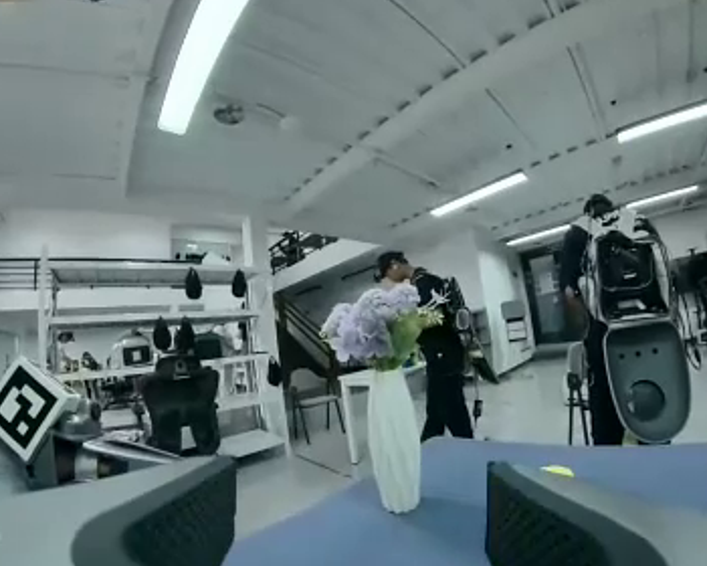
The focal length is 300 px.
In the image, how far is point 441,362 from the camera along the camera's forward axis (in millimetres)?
2041

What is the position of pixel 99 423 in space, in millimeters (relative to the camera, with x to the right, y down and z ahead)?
(-258, 136, 237)

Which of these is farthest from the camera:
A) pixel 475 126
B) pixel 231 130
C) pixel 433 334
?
pixel 475 126

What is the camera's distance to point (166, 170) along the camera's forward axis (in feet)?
8.998

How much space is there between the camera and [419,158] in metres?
3.275

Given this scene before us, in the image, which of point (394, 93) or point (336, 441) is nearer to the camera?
point (394, 93)

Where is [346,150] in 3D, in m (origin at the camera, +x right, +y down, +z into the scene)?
(-0.073, -1.336, 2.988)

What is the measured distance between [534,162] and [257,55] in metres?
3.329

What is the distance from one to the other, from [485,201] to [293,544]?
488.7 cm

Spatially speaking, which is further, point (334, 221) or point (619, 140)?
point (334, 221)

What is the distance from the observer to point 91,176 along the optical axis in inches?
97.42

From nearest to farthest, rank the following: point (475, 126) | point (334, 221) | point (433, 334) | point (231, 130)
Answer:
point (433, 334) → point (231, 130) → point (475, 126) → point (334, 221)

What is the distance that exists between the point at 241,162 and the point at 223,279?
46.88 inches

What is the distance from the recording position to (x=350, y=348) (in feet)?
1.311

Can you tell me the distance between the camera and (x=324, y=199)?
392.4 centimetres

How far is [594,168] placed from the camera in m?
3.469

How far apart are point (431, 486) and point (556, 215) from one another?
19.257 ft

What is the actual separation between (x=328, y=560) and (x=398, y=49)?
253.1 cm

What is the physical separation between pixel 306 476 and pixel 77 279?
8.723 feet

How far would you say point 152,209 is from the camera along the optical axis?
113.46 inches

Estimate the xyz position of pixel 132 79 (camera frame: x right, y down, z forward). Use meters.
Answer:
(-1.333, -1.261, 1.461)

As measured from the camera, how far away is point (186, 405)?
180.4 centimetres

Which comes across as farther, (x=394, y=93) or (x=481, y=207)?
(x=481, y=207)
